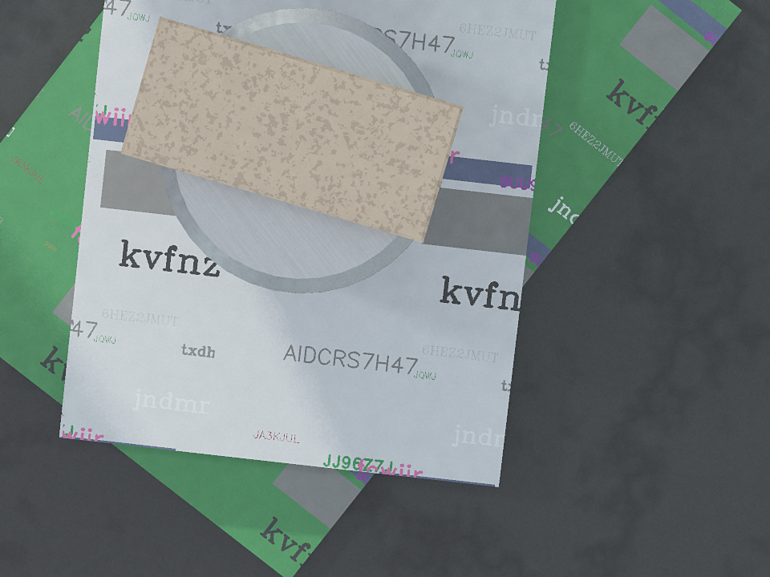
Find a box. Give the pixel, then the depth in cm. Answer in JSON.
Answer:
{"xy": [291, 129], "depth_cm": 46.4}

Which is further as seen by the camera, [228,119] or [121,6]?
[121,6]

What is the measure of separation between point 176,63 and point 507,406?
0.639 feet

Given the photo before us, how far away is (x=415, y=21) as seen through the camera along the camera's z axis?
1.979ft

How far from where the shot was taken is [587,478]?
635 mm

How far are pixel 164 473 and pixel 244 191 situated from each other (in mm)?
158

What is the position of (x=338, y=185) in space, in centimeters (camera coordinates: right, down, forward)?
(-1.1, -2.5, 46.5)

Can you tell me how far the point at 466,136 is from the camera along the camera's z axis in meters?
0.605

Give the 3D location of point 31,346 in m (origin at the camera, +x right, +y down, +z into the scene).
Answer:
(-0.114, 0.019, 0.623)

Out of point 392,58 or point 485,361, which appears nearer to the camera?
point 392,58

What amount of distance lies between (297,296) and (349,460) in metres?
0.055

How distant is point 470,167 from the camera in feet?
1.988

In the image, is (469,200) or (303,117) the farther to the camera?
(469,200)

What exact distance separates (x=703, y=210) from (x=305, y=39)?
18.8 centimetres

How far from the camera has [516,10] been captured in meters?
0.603

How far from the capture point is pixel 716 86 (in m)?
0.628

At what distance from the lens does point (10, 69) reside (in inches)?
24.71

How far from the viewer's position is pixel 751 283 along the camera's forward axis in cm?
63.1
